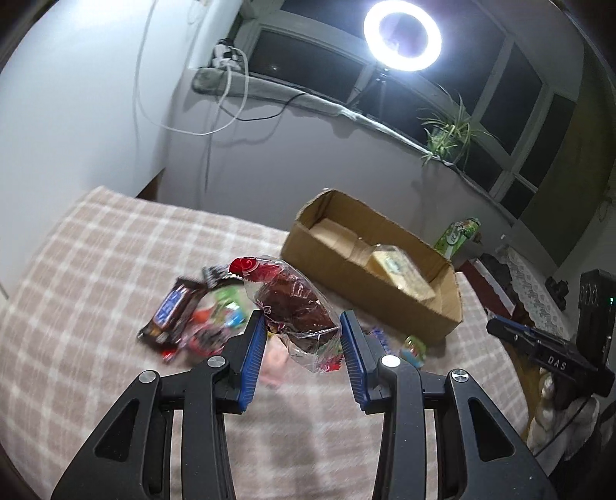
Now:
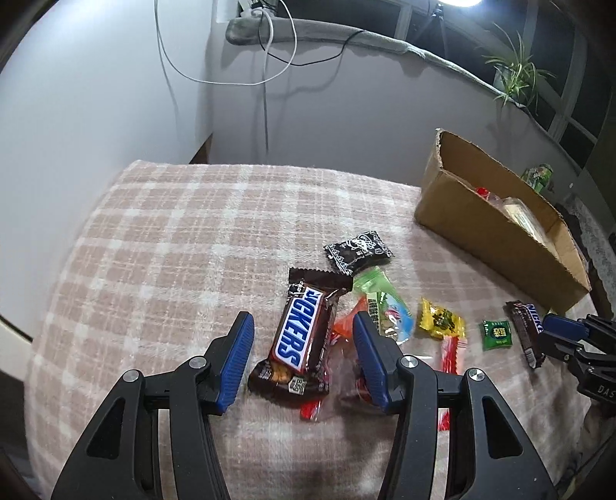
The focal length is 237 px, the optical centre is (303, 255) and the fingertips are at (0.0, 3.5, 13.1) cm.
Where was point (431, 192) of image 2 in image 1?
[289, 239]
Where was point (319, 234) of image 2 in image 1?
[203, 260]
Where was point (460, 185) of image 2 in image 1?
[307, 233]
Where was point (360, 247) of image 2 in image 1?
[225, 271]
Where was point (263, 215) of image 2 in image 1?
[173, 243]
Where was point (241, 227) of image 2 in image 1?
[157, 249]
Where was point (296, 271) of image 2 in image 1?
[179, 280]
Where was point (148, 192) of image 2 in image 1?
[104, 214]
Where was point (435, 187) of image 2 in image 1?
[291, 235]
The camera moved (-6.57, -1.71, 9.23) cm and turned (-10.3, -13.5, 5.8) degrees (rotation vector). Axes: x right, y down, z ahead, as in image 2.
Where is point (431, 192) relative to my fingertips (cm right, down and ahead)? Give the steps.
Same point in image 1: (289, 239)
Lens distortion: too large to triangulate
Depth by eye ≈ 17.8 cm
Right of the camera ≈ 11.0 cm
Down from the camera ≈ -5.4 cm
Offset = (right, down, depth) - fingertips = (11.0, -5.4, 17.8) - (0.0, 3.5, 13.1) = (11.0, -8.9, 4.7) cm
Would the fingertips close on that exact spot? no
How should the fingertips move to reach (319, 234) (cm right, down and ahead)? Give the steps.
Same point in image 1: (203, 260)
Lens distortion: too large to triangulate
Depth by eye ≈ 18.1 cm
Right of the camera = (x - centre x) · depth / focal length = (319 - 303) · 18.1 / 237 = 1.2 cm
Down from the camera = (y - centre y) · depth / focal length = (234 - 255) · 18.1 / 237 = -1.6 cm
Offset = (right, down, depth) - fingertips = (1.2, -1.6, 18.1) - (0.0, 3.5, 13.1) = (1.2, -5.1, 5.0) cm
Would the fingertips close on that exact spot? no
